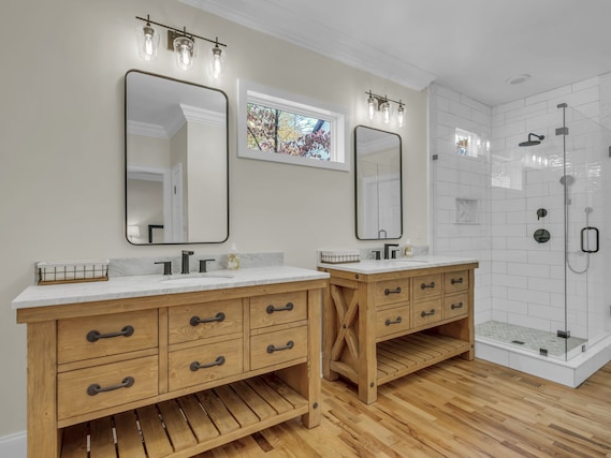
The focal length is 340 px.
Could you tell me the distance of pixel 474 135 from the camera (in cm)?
392

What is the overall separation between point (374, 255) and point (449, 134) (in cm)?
167

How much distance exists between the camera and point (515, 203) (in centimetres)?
374

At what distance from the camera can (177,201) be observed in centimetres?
210

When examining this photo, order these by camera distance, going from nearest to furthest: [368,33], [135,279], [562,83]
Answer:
[135,279] → [368,33] → [562,83]

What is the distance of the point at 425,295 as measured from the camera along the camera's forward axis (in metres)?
2.62

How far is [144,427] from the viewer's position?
1.70 m

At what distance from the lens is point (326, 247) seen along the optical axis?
274cm

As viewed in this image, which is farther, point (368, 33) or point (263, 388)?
point (368, 33)

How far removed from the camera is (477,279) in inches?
150

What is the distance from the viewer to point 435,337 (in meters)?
3.16

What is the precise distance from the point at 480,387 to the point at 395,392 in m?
0.63

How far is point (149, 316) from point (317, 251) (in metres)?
1.43

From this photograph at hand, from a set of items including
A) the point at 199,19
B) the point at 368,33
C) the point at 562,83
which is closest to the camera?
the point at 199,19

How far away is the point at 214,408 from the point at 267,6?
2.53 m

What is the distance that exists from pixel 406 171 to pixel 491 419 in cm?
212

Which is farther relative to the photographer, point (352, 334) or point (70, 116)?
point (352, 334)

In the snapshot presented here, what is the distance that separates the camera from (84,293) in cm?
137

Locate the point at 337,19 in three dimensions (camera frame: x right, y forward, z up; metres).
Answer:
(0.23, 2.49, 1.52)

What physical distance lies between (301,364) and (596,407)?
1.94 metres

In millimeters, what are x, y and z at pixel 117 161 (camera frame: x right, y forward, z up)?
(-1061, 1930, 382)

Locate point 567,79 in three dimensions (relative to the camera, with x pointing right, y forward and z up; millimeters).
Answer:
(2647, 3459, 1507)
